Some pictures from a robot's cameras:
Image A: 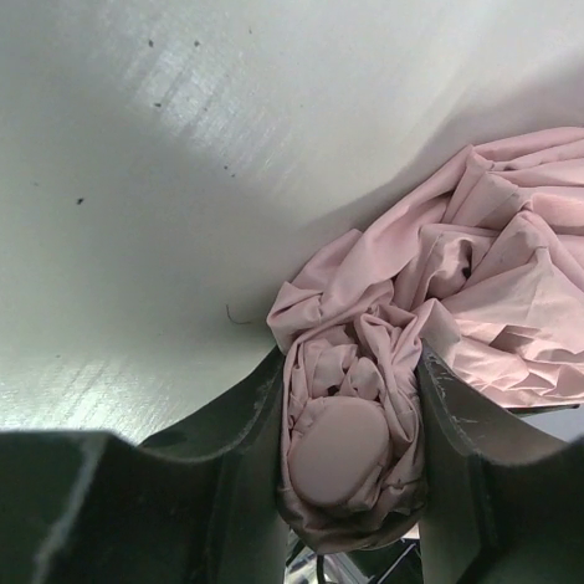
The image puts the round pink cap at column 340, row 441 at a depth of 10.4 centimetres.
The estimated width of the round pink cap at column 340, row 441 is 1.6 centimetres.
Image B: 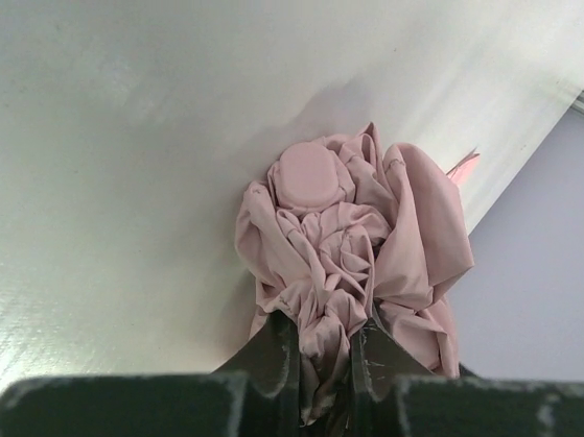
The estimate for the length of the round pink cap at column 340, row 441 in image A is 2.5 centimetres.
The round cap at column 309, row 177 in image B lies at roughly 11.2 centimetres from the camera.
